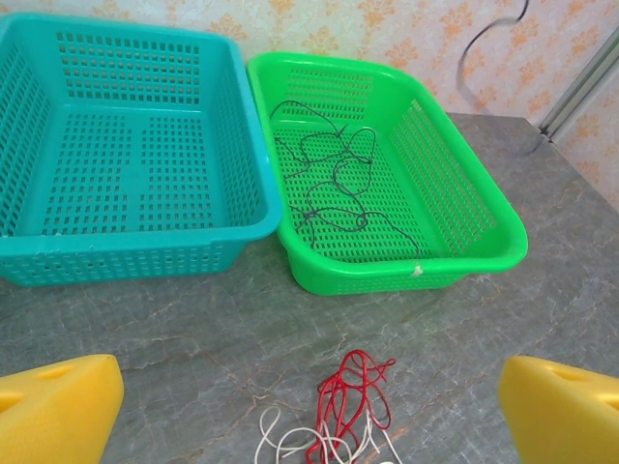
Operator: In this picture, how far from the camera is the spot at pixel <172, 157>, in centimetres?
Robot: It's roughly 48.0cm from the lens.
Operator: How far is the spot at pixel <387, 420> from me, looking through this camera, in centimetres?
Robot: It's roughly 33.3cm from the lens.
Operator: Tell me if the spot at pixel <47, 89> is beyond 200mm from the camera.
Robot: Yes.
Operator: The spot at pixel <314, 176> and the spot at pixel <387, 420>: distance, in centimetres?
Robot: Around 30.7cm.
